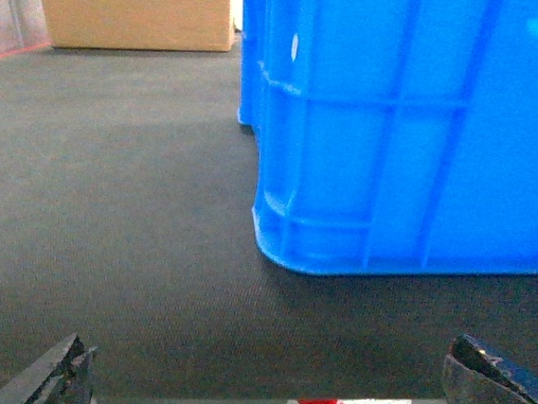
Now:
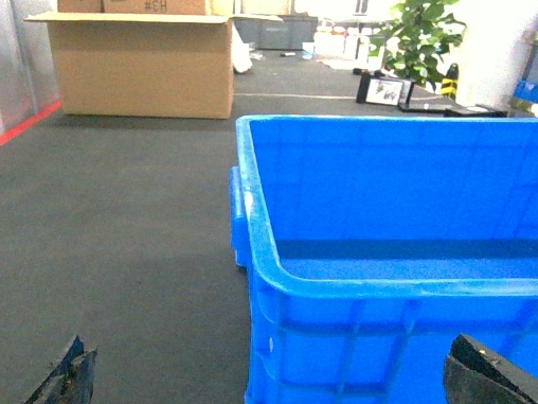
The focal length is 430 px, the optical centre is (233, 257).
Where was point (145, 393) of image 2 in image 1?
[121, 213]
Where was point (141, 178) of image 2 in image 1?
[131, 81]
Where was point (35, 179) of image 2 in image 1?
[11, 79]
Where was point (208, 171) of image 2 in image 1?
[206, 79]
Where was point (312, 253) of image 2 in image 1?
hidden
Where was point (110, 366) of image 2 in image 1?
[78, 193]
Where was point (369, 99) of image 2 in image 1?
hidden
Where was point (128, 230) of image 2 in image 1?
[113, 109]
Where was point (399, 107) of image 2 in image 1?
hidden
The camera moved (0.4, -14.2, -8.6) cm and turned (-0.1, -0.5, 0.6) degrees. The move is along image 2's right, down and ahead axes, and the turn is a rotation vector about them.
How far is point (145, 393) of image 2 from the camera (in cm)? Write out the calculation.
Match in image 1: (121, 213)
Lens distortion: small
Corrected for the turn = (121, 213) rotated by (0.1, 0.5, -0.6) degrees = (125, 213)
Parallax in y = 213 - 393 = -180 px
Pixels from centre = 213 - 257 = -44 px
Depth = (focal length · move down - pixels from centre · move ahead) / parallax = (430 · (-14.2) - (-44) · (-8.6)) / (-180) = (-6106 - 378.4) / (-180) = -6484.4 / (-180) = 36.0 cm
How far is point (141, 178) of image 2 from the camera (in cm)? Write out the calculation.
Match in image 1: (131, 81)
Lens distortion: small
Corrected for the turn = (131, 81) rotated by (0.1, 0.5, -0.6) degrees = (133, 82)
Parallax in y = 82 - 178 = -96 px
Pixels from centre = 82 - 257 = -175 px
Depth = (focal length · move down - pixels from centre · move ahead) / parallax = (430 · (-14.2) - (-175) · (-8.6)) / (-96) = (-6106 - 1505) / (-96) = -7611 / (-96) = 79.3 cm
